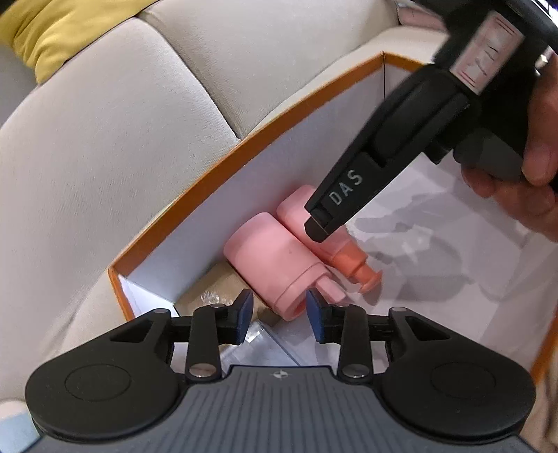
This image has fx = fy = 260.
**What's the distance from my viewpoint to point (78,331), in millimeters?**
The camera sees point (78,331) at a depth of 245 millimeters.

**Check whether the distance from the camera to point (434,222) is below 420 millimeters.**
Yes.

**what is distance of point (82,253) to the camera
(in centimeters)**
From the viewpoint of this photo, point (82,253) is 25.9 centimeters away.

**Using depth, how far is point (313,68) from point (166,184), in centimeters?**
Point (166,184) lies at a distance from point (313,68) of about 33.3 centimeters.

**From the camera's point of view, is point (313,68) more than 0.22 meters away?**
Yes.

